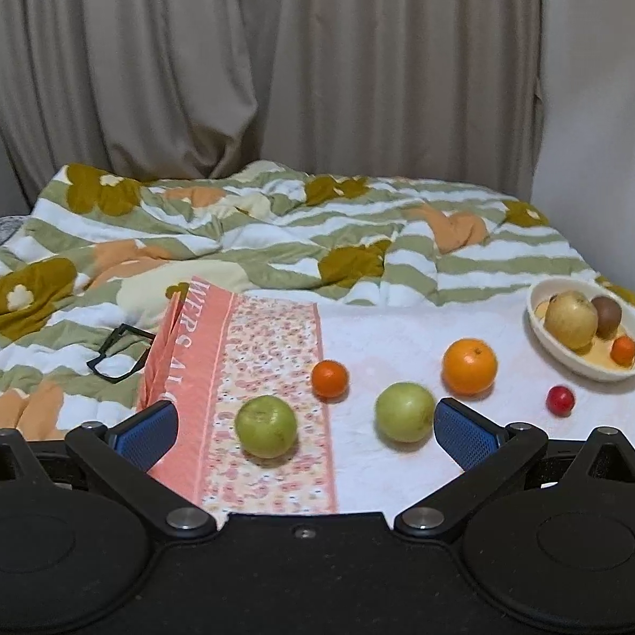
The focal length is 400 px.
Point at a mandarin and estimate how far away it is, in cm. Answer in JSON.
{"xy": [329, 380], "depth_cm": 37.3}
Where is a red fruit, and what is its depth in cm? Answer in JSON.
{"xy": [559, 400], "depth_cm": 34.2}
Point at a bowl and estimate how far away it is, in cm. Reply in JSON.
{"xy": [584, 362], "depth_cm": 36.0}
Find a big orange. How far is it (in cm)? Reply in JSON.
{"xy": [469, 366], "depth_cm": 36.1}
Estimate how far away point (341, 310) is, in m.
0.52
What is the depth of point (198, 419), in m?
0.36
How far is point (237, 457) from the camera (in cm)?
33.2
